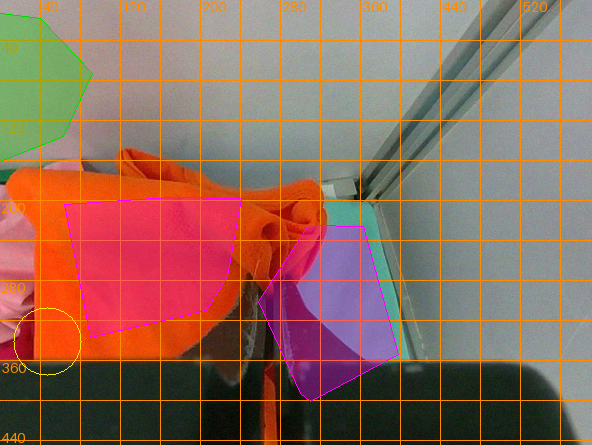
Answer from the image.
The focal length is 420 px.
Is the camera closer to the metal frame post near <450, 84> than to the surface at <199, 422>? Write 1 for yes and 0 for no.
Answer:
0
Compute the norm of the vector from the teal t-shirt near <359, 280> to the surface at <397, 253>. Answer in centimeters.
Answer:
12.9 centimeters.
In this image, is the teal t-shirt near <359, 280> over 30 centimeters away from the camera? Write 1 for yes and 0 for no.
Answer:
1
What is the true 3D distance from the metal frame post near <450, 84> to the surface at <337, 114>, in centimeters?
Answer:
9.6 centimeters.
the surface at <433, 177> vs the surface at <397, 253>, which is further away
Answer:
The surface at <397, 253>.
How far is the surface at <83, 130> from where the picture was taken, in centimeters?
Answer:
32.1 centimeters.
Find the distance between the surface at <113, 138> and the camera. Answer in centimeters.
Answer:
33.8 centimeters.
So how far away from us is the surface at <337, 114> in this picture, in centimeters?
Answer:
38.1 centimeters.
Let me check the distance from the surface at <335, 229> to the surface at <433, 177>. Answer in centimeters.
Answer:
11.0 centimeters.
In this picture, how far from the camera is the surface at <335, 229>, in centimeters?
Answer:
40.0 centimeters.
